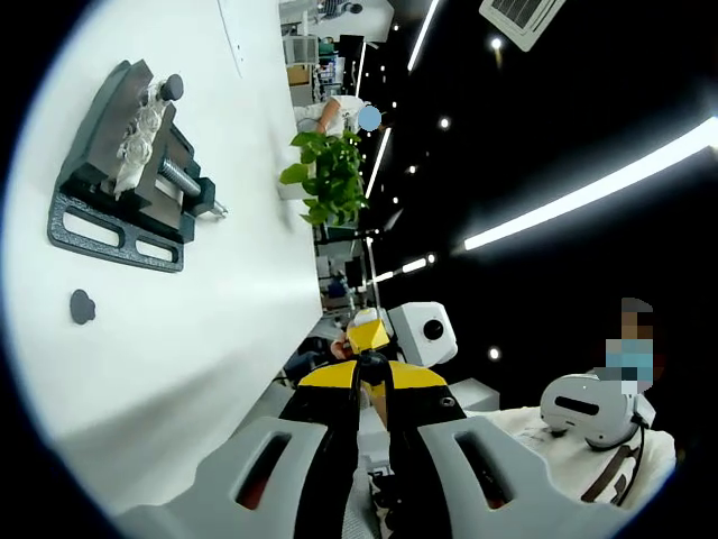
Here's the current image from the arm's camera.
### What depth would a depth sensor at the camera report for pixel (551, 241)?
Approximately 211.9 centimeters

### From the camera, how far is pixel (381, 340)?
Approximately 15.4 centimeters

### Give the range difference of pixel (331, 103) relative to pixel (224, 395).
Approximately 113.1 centimeters

